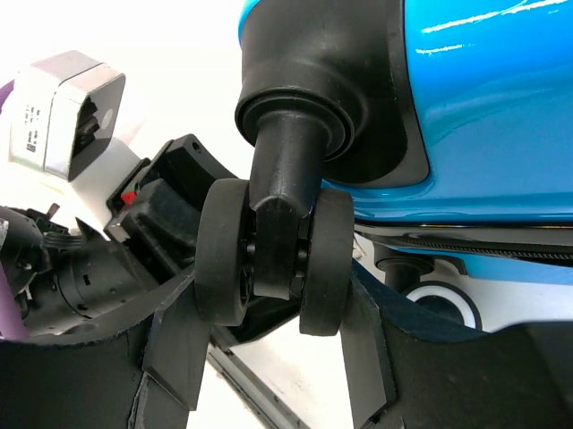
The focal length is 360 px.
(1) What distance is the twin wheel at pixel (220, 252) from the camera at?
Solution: I'd say 11.0 cm.
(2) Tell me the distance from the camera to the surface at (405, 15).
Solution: That's 9.9 cm.
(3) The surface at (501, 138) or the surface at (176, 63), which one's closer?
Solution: The surface at (501, 138) is closer to the camera.
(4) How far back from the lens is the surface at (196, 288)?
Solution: Roughly 11.2 cm.
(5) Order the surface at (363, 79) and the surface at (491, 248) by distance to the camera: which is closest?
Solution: The nearer one is the surface at (363, 79).
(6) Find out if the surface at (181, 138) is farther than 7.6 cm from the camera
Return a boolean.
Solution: true
